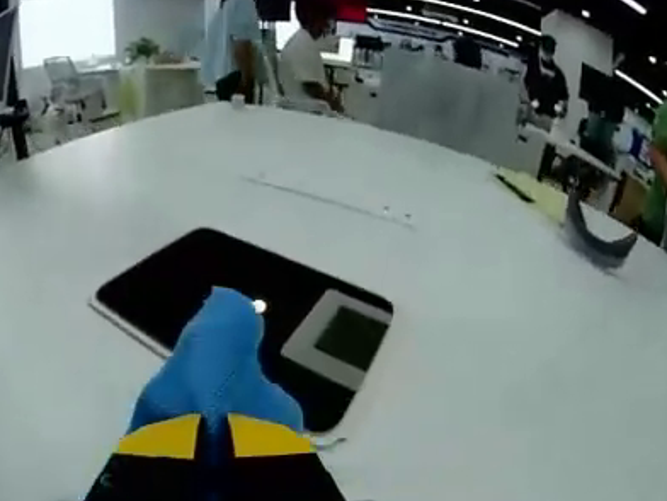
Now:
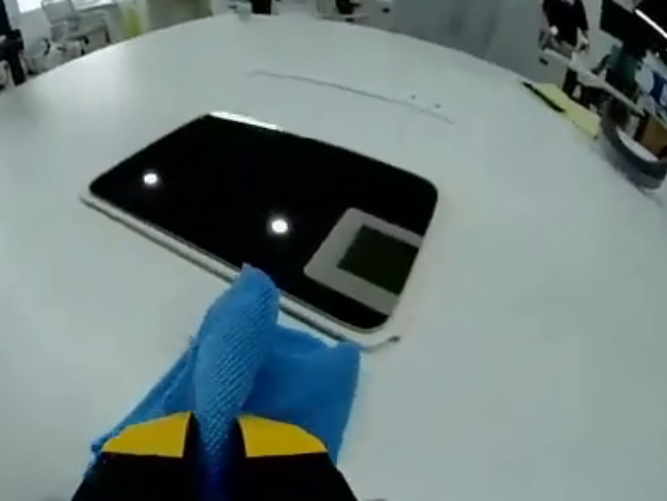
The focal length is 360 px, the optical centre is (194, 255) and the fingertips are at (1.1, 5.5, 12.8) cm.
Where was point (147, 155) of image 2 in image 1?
[150, 265]
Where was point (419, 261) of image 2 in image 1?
[375, 365]
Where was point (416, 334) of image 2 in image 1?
[370, 431]
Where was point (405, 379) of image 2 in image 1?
[361, 466]
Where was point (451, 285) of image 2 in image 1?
[401, 386]
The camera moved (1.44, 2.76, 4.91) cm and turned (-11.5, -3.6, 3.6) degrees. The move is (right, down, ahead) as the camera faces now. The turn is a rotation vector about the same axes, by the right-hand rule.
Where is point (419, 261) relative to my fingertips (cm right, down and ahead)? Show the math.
Match in image 1: (375, 365)
Lens distortion: too large to triangulate
Depth ≈ 18.2 cm
Right of the camera ≈ 13.2 cm
Down from the camera ≈ 0.3 cm
Offset = (right, down, depth) − fingertips = (13.2, 0.3, 18.2) − (1.1, 5.5, 12.8) = (12.1, -5.2, 5.4) cm
Between the fingers? no
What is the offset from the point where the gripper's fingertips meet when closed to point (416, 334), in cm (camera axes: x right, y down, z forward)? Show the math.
Match in image 1: (370, 431)
Lens distortion: too large to triangulate
Depth ≈ 15.2 cm
Right of the camera ≈ 11.1 cm
Down from the camera ≈ 3.9 cm
Offset = (right, down, depth) − fingertips = (11.1, 3.9, 15.2) − (1.1, 5.5, 12.8) = (10.0, -1.6, 2.4) cm
Between the fingers? no
